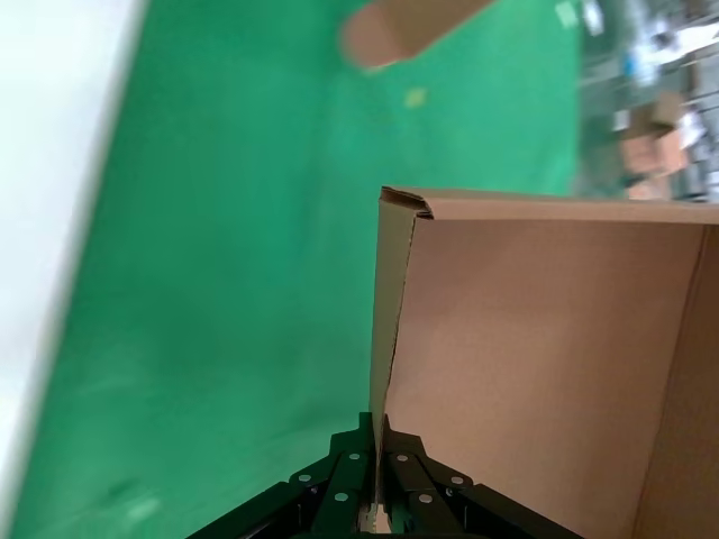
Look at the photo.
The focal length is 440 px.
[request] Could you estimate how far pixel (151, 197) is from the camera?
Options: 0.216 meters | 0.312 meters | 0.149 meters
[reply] 0.216 meters
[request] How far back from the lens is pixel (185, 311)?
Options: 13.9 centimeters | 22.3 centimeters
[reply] 22.3 centimeters
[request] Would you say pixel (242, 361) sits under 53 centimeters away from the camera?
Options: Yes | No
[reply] Yes
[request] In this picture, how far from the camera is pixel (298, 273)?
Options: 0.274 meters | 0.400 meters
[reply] 0.274 meters
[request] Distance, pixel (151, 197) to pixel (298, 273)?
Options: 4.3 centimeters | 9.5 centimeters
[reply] 9.5 centimeters
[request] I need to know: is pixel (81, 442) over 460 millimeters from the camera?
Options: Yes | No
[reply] No
